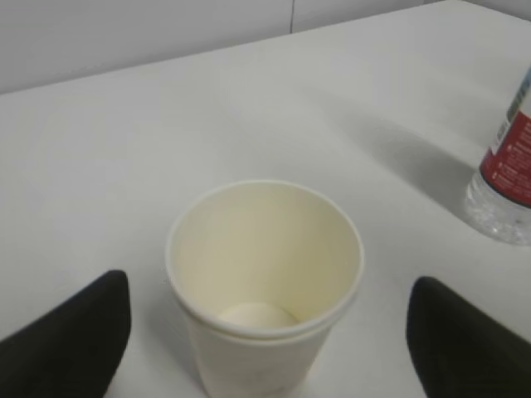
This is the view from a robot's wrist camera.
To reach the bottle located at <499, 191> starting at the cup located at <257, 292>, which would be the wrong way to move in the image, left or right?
left
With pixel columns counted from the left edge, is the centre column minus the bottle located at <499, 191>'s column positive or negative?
negative
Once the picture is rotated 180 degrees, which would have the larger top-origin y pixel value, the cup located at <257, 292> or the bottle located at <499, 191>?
the bottle
